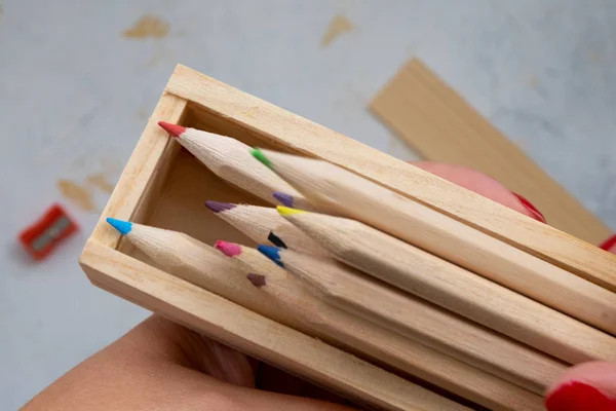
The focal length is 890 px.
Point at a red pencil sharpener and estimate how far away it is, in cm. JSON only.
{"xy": [47, 232], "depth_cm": 35.4}
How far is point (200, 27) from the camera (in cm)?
37.9
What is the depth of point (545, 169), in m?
0.382
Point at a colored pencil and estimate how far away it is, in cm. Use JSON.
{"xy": [421, 320], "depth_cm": 20.8}
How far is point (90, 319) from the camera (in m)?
0.351
